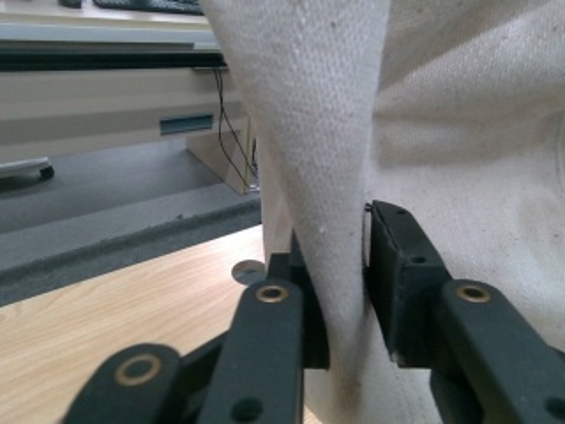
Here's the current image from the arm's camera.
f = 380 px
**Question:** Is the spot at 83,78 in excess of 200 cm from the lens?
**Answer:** no

